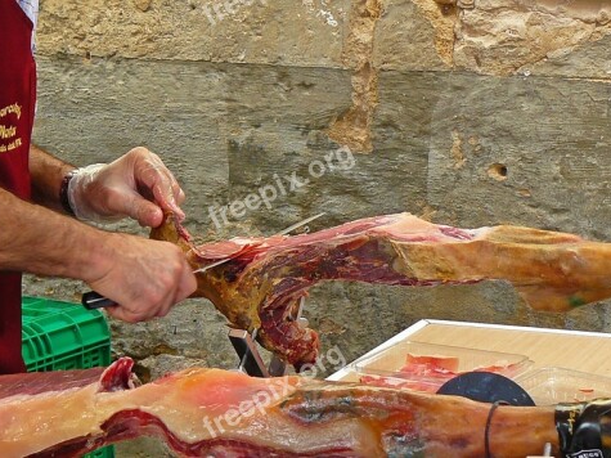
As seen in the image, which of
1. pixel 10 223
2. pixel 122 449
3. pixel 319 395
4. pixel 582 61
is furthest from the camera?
pixel 122 449

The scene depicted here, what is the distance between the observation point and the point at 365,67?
4.20 metres

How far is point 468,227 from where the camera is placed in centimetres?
412

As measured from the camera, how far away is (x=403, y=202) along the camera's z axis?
13.8 ft

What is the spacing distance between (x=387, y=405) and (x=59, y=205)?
4.81 ft

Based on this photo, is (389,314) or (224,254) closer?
(224,254)

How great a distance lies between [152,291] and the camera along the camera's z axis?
96.5 inches

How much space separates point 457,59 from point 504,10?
0.72 feet

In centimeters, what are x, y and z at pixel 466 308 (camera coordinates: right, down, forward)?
(55, 27, 423)

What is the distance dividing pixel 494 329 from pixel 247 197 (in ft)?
4.81

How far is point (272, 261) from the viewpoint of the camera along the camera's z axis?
8.66 feet

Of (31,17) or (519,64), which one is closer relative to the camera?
(31,17)

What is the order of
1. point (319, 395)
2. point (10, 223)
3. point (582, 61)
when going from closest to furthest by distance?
1. point (319, 395)
2. point (10, 223)
3. point (582, 61)

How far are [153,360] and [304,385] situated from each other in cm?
278

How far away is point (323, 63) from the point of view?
13.9 ft

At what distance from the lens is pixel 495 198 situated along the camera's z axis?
4.11 metres

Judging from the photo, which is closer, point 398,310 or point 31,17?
point 31,17

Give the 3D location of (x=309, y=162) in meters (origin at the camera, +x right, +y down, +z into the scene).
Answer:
(0.01, -0.23, 4.31)

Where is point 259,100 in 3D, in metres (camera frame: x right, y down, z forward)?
(-0.16, -0.45, 4.33)

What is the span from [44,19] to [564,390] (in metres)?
2.76

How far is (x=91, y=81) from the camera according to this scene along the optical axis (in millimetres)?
4522

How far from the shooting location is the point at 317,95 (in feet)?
14.0

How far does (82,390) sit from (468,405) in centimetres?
71
